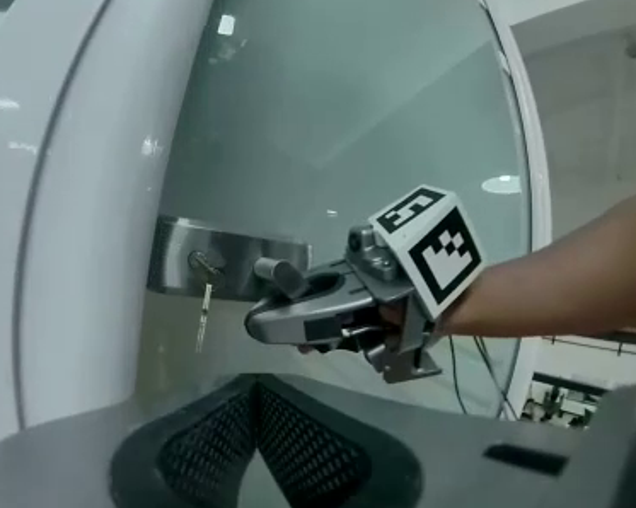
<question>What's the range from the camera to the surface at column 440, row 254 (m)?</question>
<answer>About 0.180 m.</answer>
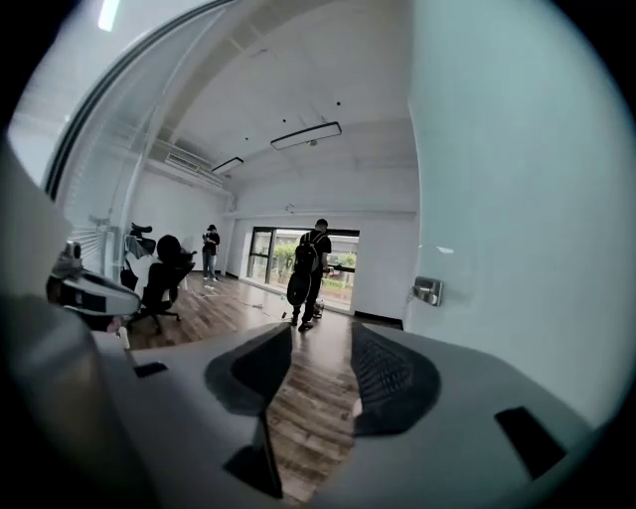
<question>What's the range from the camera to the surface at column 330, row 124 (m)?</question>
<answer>About 1.646 m.</answer>
